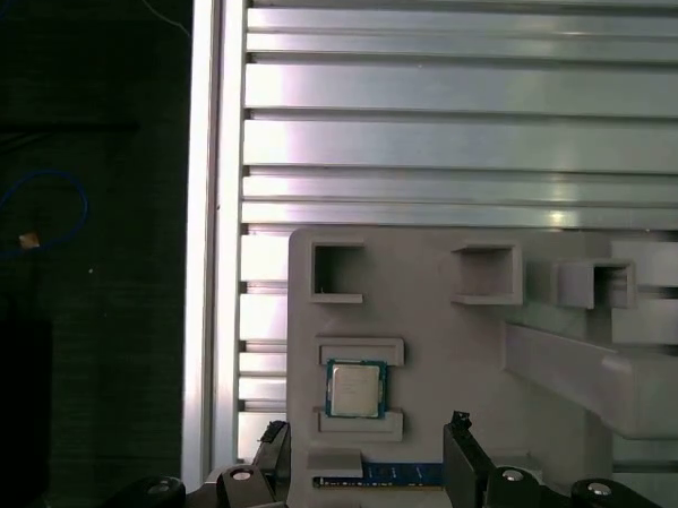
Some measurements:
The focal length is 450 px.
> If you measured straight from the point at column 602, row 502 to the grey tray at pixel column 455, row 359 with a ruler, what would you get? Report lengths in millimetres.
201 millimetres
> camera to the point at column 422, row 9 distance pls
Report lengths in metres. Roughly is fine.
0.32 metres
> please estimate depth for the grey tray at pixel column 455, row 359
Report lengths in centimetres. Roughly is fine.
30 centimetres
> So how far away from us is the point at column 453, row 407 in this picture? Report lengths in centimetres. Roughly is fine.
30 centimetres
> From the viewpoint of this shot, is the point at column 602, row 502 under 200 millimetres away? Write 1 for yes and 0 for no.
1
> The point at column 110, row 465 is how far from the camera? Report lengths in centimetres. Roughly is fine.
113 centimetres
